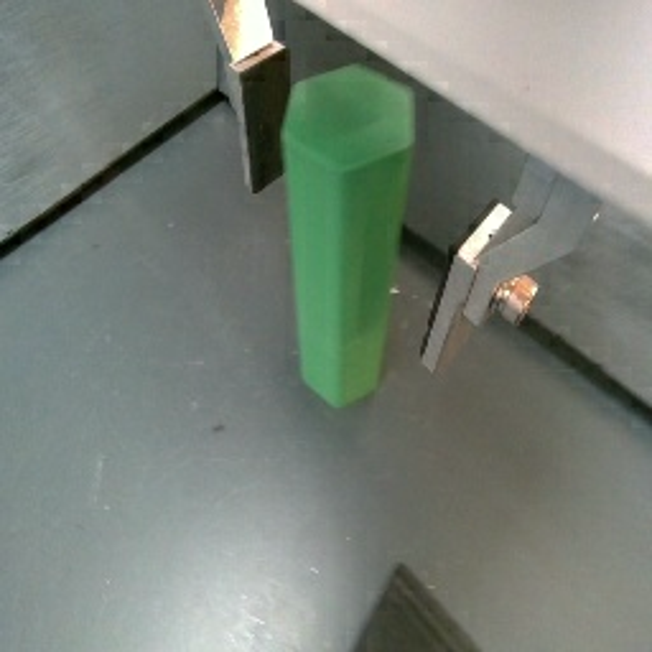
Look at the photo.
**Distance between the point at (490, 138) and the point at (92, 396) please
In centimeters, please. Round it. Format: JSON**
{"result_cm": 22}

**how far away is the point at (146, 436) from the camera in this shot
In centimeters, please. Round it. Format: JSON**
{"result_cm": 18}

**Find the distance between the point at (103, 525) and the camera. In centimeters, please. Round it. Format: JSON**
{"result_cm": 16}

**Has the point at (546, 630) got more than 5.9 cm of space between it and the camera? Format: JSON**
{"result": true}

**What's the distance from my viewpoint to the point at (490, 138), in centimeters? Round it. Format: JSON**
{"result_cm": 20}

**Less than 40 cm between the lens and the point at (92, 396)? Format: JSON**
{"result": true}

